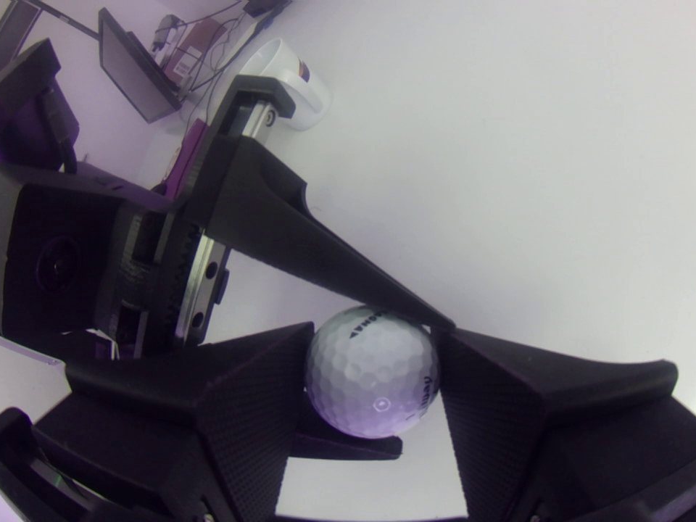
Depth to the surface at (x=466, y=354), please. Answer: The depth is 95 millimetres.
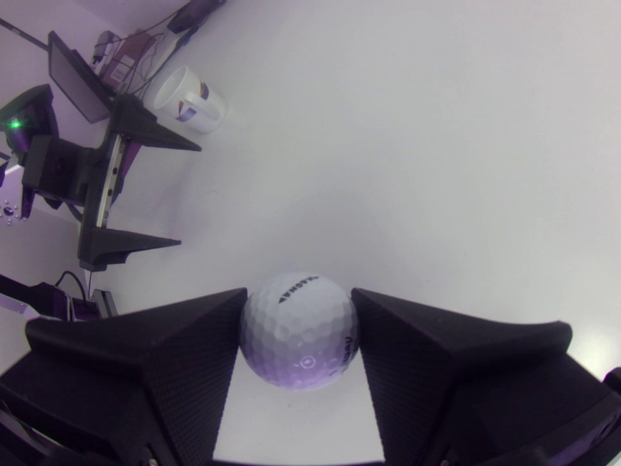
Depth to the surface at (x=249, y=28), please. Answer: The depth is 513 millimetres.
